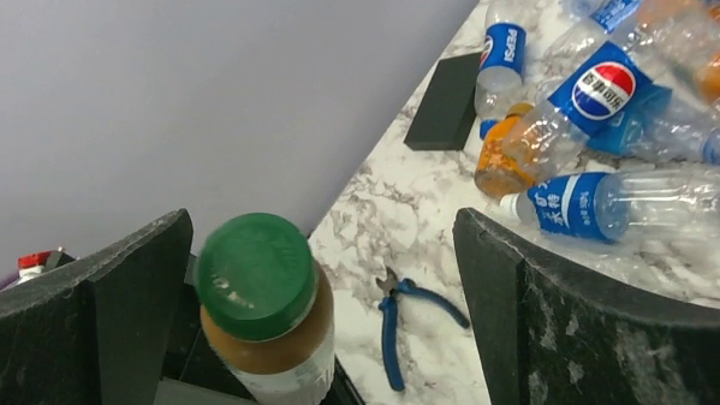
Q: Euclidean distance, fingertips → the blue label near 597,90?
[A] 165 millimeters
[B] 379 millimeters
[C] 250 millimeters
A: B
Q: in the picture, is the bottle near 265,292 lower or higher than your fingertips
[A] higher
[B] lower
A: B
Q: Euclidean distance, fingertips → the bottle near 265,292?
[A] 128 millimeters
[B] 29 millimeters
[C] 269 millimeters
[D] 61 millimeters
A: B
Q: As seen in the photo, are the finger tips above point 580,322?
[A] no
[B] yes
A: B
